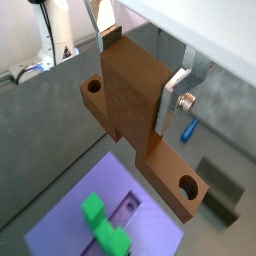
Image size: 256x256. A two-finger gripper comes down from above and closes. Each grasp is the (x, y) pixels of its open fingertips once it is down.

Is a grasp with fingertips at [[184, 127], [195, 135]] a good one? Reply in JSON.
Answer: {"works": true}

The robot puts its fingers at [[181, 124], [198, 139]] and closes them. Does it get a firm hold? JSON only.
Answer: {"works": true}

